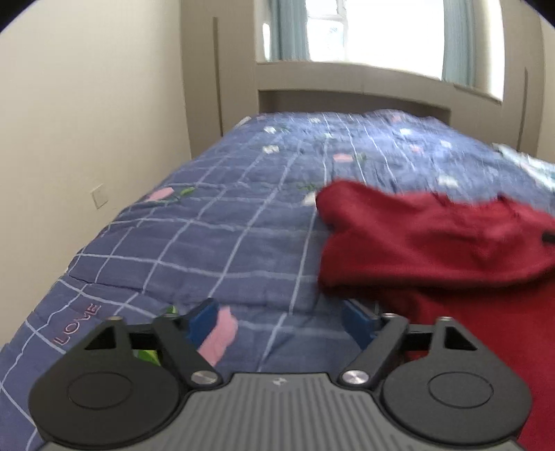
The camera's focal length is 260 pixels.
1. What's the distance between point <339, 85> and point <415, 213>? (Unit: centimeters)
roughly 157.0 cm
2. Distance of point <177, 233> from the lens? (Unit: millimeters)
roughly 269 mm
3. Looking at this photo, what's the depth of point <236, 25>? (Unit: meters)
roughly 1.264 m
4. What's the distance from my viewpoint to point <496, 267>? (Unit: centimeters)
roughly 18.8 cm
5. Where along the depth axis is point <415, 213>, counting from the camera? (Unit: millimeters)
roughly 259 mm
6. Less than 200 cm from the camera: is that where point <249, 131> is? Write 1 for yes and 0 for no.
1
